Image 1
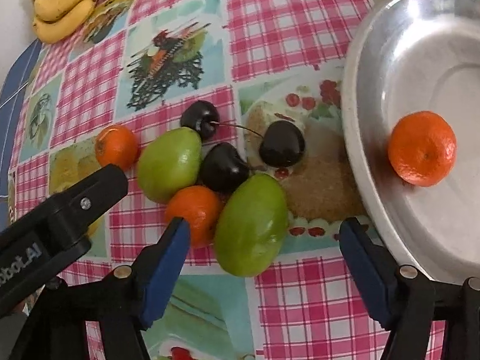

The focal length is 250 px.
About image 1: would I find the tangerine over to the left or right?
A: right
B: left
A: right

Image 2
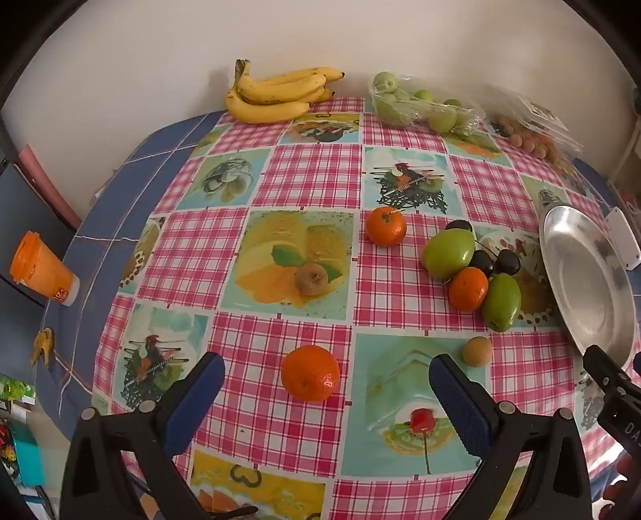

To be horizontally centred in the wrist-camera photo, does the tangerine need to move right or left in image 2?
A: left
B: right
A: left

